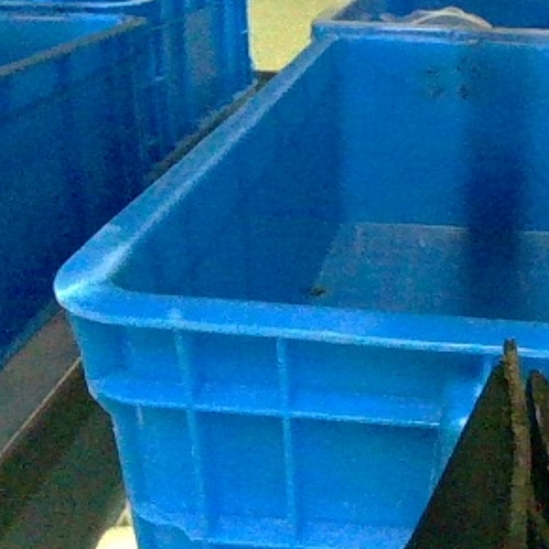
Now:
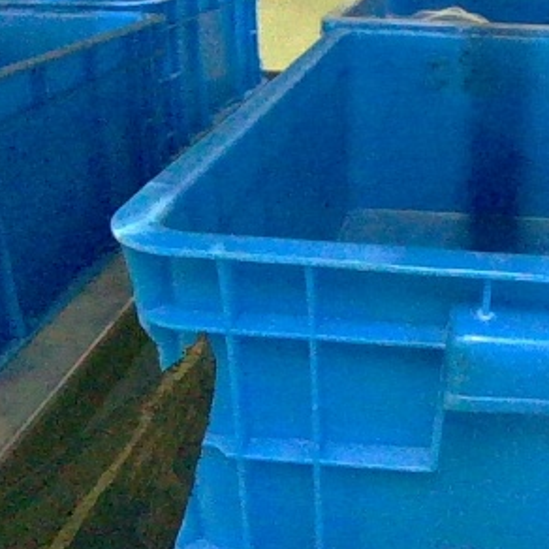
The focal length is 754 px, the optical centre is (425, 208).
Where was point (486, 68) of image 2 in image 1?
[484, 76]
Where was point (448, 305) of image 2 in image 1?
[442, 378]
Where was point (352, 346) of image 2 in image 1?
[332, 423]
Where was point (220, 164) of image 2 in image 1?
[190, 198]
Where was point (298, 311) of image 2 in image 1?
[269, 383]
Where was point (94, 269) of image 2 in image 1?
hidden
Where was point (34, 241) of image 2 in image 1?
[0, 265]
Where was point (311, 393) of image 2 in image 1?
[285, 474]
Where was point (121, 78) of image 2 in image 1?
[98, 86]
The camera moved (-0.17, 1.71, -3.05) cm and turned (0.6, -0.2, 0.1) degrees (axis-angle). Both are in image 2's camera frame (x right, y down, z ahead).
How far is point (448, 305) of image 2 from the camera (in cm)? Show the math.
In image 1: (442, 378)
Lens distortion: small
Without the rotation = (442, 378) rotated by (-0.6, 0.2, -0.1) degrees = (445, 386)
Disparity in y = 386 − 305 = 81 px
Pixels from centre = 386 − 208 = 178 px
Depth = (focal length × move down − pixels from centre × move ahead) / disparity = (754 × 1.71 − 178 × (-3.05)) / 81 = (1289.34 − (-542.9)) / 81 = 1832.24 / 81 = 22.6 cm
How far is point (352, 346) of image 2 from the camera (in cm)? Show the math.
In image 1: (332, 423)
Lens distortion: small
Without the rotation = (332, 423) rotated by (-0.6, 0.2, -0.1) degrees = (335, 432)
Disparity in y = 432 − 346 = 86 px
Pixels from centre = 432 − 208 = 224 px
Depth = (focal length × move down − pixels from centre × move ahead) / disparity = (754 × 1.71 − 224 × (-3.05)) / 86 = (1289.34 − (-683.2)) / 86 = 1972.54 / 86 = 22.9 cm
